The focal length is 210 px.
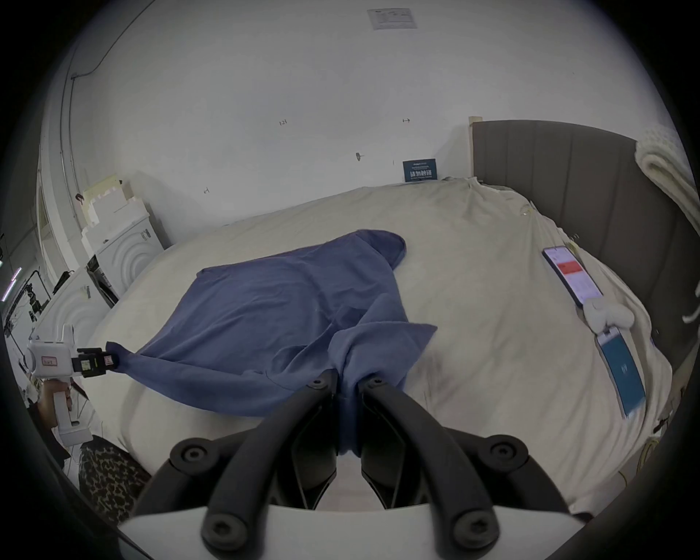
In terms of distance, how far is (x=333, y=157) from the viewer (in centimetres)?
94.4

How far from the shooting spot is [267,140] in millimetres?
885

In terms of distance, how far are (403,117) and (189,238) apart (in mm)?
1497

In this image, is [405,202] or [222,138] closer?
[405,202]

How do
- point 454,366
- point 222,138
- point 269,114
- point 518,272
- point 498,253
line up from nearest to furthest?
1. point 454,366
2. point 518,272
3. point 498,253
4. point 269,114
5. point 222,138

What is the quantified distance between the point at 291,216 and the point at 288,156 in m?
0.40

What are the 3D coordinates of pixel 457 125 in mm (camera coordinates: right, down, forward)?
(547, -794, 773)

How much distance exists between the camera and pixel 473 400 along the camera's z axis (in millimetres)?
182

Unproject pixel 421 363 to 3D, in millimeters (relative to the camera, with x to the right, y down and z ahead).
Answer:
(89, 104, 238)

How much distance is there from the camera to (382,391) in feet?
0.26

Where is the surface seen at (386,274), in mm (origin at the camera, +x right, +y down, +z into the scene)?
(61, -11, 351)

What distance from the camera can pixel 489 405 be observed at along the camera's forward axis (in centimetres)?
17.1

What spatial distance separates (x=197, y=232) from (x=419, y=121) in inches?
62.94

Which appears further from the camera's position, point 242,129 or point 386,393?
point 242,129

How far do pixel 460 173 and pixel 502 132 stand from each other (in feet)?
1.45

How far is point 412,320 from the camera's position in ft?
0.96

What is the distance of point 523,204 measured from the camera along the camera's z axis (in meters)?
0.45

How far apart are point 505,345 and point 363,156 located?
102.4 cm

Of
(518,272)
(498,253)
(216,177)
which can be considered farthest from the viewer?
(216,177)

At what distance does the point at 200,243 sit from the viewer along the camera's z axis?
0.91m

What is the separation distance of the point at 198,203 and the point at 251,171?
1.608 feet

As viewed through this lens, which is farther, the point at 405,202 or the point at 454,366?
the point at 405,202

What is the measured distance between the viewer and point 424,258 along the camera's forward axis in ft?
1.30
